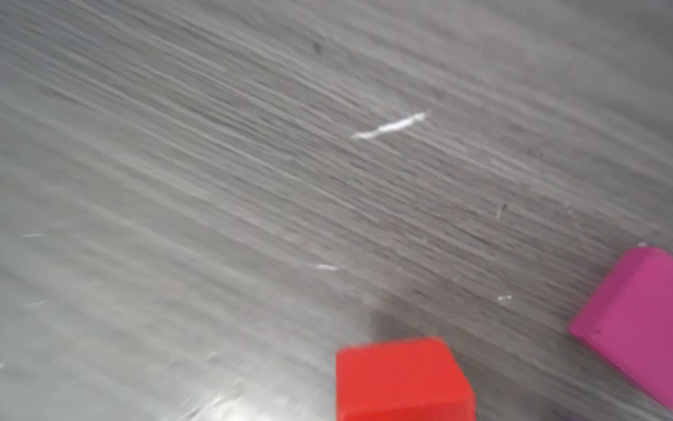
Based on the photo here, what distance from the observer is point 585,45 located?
11.7 cm

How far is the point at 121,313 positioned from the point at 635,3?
18.7cm

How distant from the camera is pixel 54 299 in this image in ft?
0.481

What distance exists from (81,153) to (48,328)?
0.189ft

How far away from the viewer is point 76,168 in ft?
0.489

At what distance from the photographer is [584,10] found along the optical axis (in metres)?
0.119

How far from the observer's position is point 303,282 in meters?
0.129

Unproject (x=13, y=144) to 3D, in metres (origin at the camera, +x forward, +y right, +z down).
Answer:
(0.155, -0.109, -0.020)

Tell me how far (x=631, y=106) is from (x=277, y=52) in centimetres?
11.0

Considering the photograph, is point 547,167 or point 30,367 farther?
point 30,367

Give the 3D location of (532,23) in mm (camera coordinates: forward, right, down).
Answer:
(122, 60, -53)

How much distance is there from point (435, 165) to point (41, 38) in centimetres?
13.9

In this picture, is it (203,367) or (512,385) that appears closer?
(512,385)

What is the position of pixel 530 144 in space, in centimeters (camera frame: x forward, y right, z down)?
(11.8, 6.0, -1.9)

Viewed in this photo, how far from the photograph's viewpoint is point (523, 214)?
0.116 meters

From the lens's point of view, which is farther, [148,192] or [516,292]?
[148,192]

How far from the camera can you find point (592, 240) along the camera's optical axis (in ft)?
0.364

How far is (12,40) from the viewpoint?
158 mm

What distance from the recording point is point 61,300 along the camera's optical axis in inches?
5.75

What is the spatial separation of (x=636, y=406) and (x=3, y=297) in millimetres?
213

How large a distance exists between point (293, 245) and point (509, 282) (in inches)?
2.72
